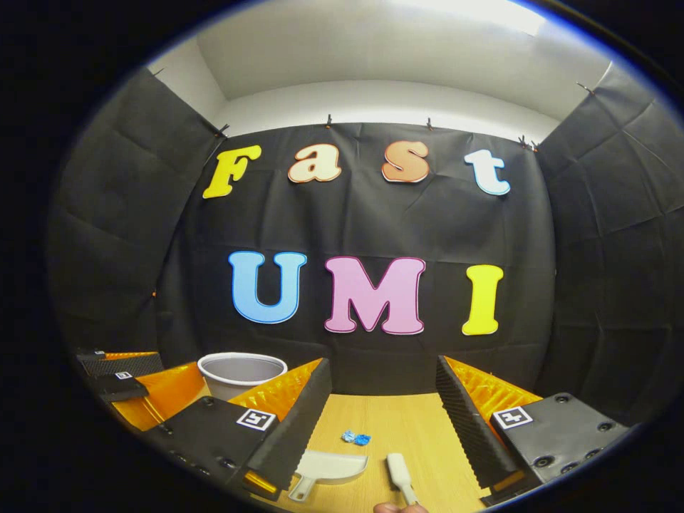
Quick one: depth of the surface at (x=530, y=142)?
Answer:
Looks like 34.1 in.
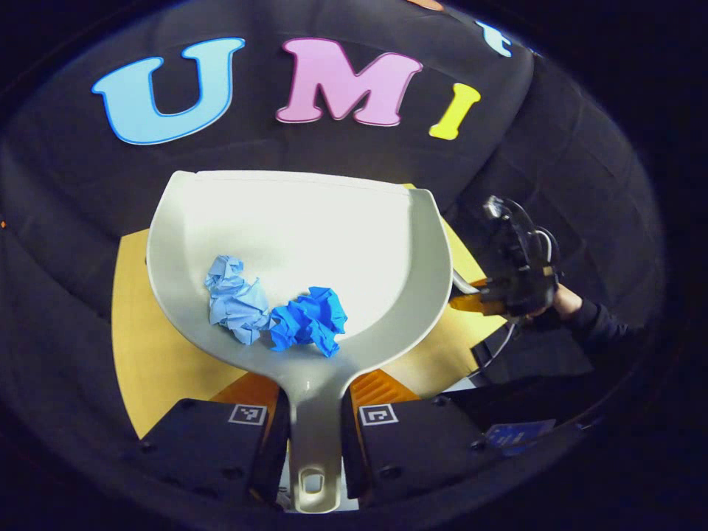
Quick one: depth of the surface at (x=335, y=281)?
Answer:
Looks like 6.8 in.
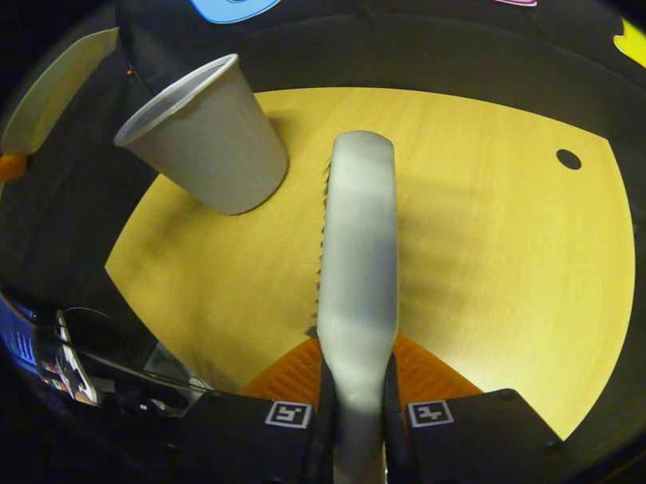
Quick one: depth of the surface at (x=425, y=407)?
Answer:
Looks like 2.5 in.
